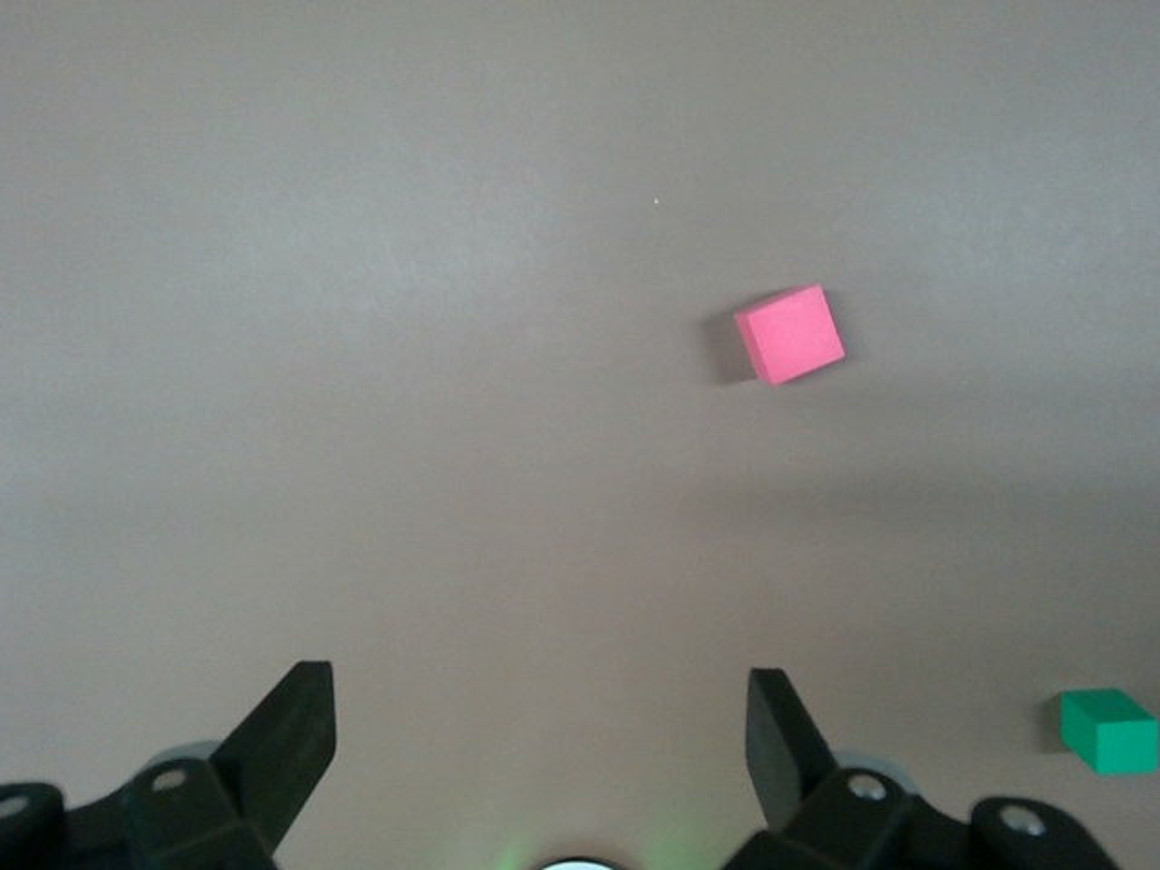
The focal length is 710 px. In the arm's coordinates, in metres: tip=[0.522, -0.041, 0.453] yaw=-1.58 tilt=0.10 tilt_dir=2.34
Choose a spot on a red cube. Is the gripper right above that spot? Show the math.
Red cube: pixel (792, 336)
Spot straight below the gripper: (610, 432)
Offset right in the image ~ 0.142 m
Offset up in the image ~ 0.081 m
Image right, in the arm's axes = (cos(yaw), sin(yaw)) = (cos(-1.58), sin(-1.58)) = (-0.009, -1.000)
Image up, in the arm's axes = (-sin(yaw), cos(yaw)) = (1.000, -0.009)
Move = offset right * image right + offset up * image up = 0.142 * (-0.009, -1.000) + 0.081 * (1.000, -0.009) = (0.080, -0.143) m
New position = tip + move = (0.522, -0.041) + (0.080, -0.143) = (0.602, -0.184) m
Length of the move = sqrt(0.080**2 + (-0.143)**2) = 0.164 m
Lined up (within 0.02 m)? 0.164 >= 0.02, so no
